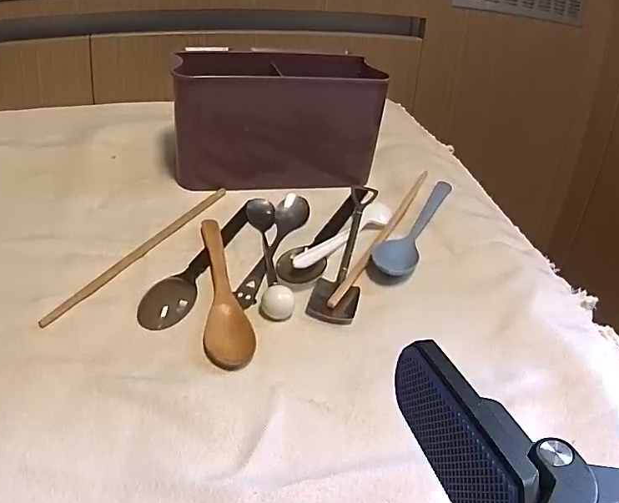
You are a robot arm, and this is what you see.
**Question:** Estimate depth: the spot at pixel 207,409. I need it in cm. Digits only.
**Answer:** 26.2

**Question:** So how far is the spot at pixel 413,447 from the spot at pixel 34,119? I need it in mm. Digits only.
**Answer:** 520

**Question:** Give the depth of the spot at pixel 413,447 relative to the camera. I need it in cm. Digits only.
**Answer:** 25.9

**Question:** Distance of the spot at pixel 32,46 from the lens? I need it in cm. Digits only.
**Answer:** 50.2

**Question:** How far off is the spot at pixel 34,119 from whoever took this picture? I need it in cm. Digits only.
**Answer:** 51.6

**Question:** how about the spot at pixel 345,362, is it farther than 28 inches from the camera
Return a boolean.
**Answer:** False

